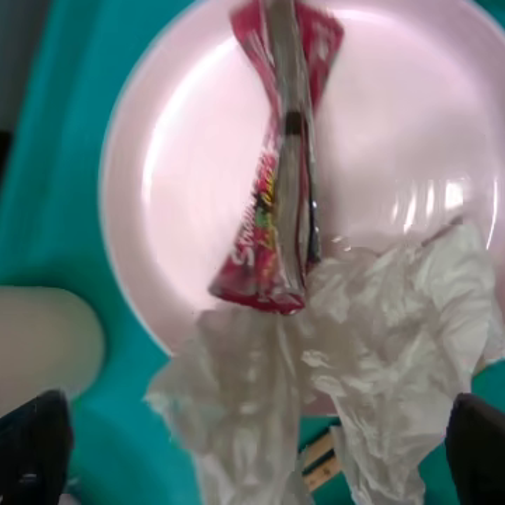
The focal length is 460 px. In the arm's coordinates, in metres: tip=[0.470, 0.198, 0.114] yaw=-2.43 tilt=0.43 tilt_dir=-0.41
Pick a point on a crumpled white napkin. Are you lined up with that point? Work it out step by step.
Crumpled white napkin: pixel (375, 349)
Spot straight below the gripper: (301, 330)
Error right in the picture ~ 0.028 m
Error up in the picture ~ -0.007 m
Picture right, in the arm's axes = (cos(yaw), sin(yaw)) = (cos(-2.43), sin(-2.43)) = (-0.757, -0.653)
Picture up, in the arm's axes = (-sin(yaw), cos(yaw)) = (0.653, -0.757)
Move = error right * picture right + error up * picture up = 0.028 * (-0.757, -0.653) + (-0.007) * (0.653, -0.757) = (-0.026, -0.013) m
Target = tip + move = (0.470, 0.198) + (-0.026, -0.013) = (0.444, 0.185) m
Length of the move = sqrt((-0.026)**2 + (-0.013)**2) = 0.029 m
Lined up (within 0.02 m)? 0.029 >= 0.02, so no
